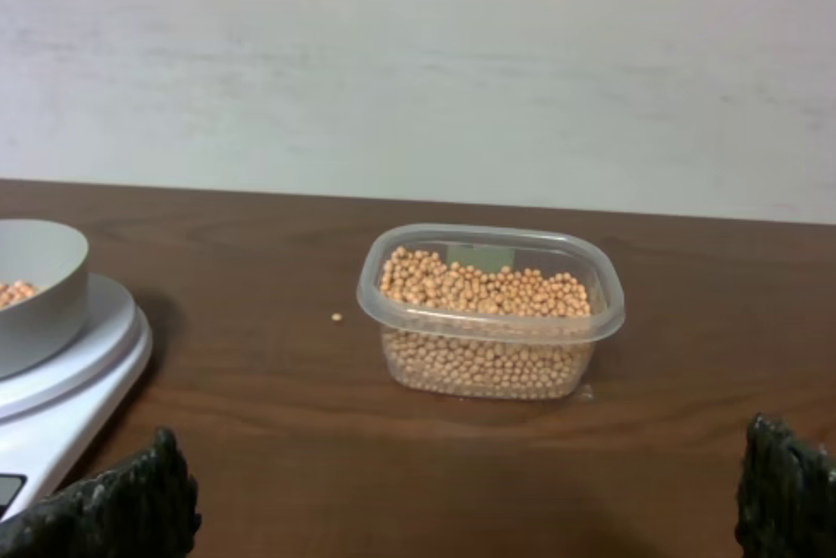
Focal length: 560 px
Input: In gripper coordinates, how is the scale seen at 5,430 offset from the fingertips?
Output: Move the gripper 0.230 meters to the left, 0.110 meters down and 0.151 meters forward.
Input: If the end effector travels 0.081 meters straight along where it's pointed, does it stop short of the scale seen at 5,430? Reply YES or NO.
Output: YES.
